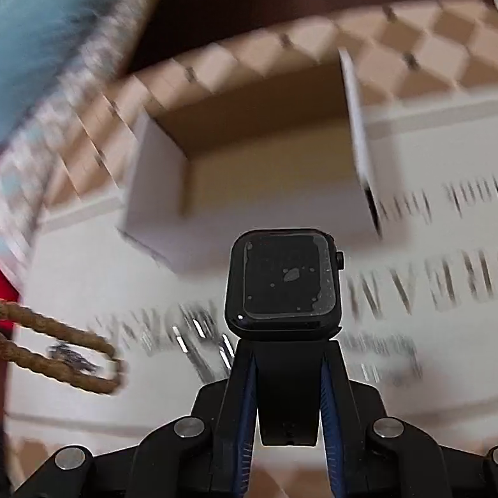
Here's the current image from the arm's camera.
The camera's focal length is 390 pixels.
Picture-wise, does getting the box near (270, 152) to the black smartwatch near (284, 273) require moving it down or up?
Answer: Down.
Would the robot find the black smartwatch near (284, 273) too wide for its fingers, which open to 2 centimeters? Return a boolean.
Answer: True
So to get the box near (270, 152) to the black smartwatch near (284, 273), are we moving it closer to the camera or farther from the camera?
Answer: Closer.
